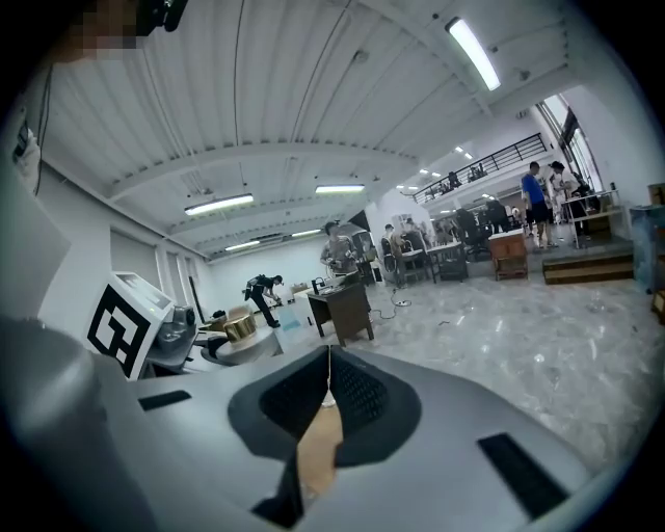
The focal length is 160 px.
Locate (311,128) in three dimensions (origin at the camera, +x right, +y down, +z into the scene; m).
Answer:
(-0.263, -1.806, 1.606)

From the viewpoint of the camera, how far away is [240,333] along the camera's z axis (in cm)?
13.4

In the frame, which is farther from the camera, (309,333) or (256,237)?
(256,237)

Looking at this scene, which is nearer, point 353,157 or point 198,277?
point 353,157

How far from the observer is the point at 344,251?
2163mm

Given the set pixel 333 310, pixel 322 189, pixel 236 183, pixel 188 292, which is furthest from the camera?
pixel 188 292

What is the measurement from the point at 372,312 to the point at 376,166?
2.983 meters

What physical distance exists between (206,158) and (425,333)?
3231mm

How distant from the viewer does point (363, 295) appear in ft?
5.833

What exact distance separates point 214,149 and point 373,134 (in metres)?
2.239

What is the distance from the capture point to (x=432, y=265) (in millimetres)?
3262

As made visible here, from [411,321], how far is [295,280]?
12.425 feet

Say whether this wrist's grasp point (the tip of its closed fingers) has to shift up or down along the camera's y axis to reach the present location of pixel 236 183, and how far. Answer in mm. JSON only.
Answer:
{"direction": "up", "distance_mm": 1486}

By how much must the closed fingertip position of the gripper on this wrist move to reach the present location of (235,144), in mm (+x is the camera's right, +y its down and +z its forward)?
(-1173, -1580, 1342)

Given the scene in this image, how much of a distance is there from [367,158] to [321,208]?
2268mm

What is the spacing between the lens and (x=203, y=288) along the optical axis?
4.138 m

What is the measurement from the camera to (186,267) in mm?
3370

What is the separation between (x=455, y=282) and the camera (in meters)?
2.646

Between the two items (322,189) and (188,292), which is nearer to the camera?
(322,189)

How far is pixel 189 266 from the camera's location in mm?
3705

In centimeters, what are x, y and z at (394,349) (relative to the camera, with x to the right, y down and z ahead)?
(64.8, 83.2, 146.7)

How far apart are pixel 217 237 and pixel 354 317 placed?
15.001ft

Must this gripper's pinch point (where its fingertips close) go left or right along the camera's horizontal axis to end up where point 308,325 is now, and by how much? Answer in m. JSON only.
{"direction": "left", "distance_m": 0.456}

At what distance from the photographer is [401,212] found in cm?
437.7

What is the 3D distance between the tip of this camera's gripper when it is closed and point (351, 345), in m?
1.950

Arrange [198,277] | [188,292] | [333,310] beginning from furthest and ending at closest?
[198,277] > [188,292] > [333,310]

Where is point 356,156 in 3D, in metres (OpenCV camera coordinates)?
(0.403, -1.815, 2.191)
